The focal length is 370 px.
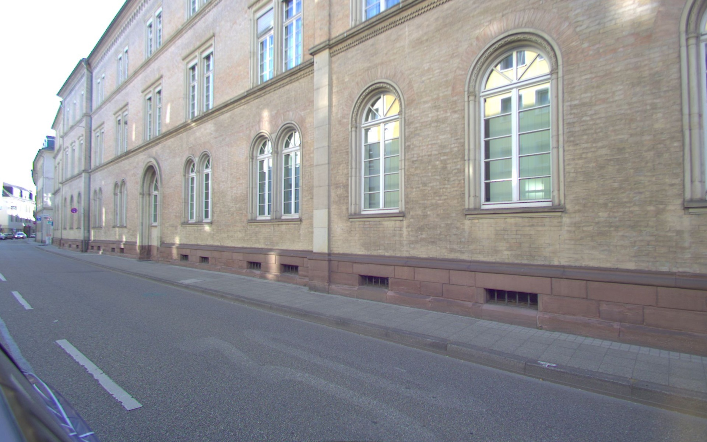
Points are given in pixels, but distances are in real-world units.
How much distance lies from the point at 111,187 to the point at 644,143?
2672cm

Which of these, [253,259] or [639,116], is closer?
[639,116]

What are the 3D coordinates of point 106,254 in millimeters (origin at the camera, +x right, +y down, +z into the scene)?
(-15527, 2188, 23593)

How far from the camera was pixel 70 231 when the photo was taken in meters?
30.7

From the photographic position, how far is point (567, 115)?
5.43 metres

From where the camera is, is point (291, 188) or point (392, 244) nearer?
point (392, 244)

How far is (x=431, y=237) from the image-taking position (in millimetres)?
6929

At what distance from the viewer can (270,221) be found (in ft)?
36.2

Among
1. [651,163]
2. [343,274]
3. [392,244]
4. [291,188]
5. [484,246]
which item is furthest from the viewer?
[291,188]

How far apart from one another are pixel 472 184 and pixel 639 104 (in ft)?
8.05

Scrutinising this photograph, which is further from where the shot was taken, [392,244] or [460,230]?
[392,244]

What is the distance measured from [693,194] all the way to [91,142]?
3355cm

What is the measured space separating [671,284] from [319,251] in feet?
21.3

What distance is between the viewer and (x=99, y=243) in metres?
25.2

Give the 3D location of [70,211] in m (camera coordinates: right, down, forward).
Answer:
(-20.14, -0.54, 26.68)

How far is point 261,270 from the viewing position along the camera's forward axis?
451 inches

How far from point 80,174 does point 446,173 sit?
30574mm

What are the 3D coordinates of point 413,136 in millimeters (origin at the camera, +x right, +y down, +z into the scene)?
(1299, -1598, 7283)

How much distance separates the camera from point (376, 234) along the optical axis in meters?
7.87

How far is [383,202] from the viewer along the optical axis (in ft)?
26.3

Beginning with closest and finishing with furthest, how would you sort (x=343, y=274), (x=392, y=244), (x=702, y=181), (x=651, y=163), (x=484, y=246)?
1. (x=702, y=181)
2. (x=651, y=163)
3. (x=484, y=246)
4. (x=392, y=244)
5. (x=343, y=274)

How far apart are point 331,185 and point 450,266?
360 centimetres

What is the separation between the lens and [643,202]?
4.78 metres
